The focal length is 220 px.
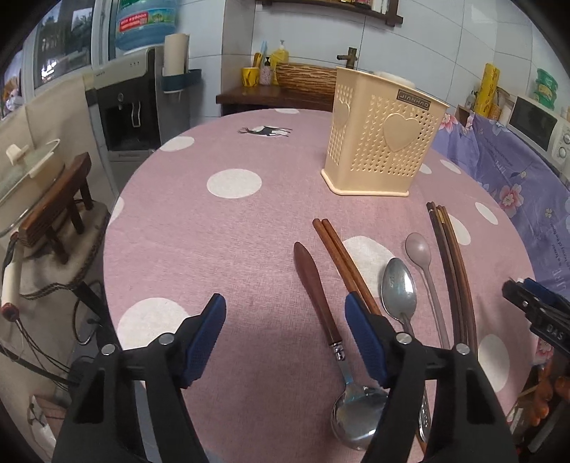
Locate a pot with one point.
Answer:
(31, 188)

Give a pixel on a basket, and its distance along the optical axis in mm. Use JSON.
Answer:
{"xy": [303, 82], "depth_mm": 680}

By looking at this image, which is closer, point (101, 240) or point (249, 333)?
point (249, 333)

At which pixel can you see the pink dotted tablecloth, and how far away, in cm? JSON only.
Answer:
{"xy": [232, 228], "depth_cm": 21.1}

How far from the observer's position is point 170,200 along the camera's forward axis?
0.767 ft

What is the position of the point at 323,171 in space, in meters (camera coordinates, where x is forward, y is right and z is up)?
(0.298, 0.054, 0.097)

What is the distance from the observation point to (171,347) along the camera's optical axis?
67 mm

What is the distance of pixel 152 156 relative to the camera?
31.3 cm

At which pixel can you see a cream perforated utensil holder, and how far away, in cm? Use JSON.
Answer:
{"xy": [383, 142], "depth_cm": 21.8}

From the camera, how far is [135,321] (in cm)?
13.3

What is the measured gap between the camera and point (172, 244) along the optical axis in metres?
0.190

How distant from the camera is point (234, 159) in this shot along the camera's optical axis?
1.019 ft

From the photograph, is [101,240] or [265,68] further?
[265,68]

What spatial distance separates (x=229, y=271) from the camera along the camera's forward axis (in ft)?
0.582

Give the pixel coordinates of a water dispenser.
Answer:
(125, 107)

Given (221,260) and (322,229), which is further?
(322,229)

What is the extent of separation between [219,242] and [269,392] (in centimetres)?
13.6

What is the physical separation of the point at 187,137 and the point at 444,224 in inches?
18.46

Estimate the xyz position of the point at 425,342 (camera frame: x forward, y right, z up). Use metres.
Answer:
(0.141, 0.118, -0.087)

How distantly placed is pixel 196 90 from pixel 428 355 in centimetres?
107.4

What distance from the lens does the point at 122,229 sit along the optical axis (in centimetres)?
19.4

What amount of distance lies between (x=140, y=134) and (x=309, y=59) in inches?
36.47

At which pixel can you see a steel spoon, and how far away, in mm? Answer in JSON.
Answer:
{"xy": [399, 285], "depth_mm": 162}
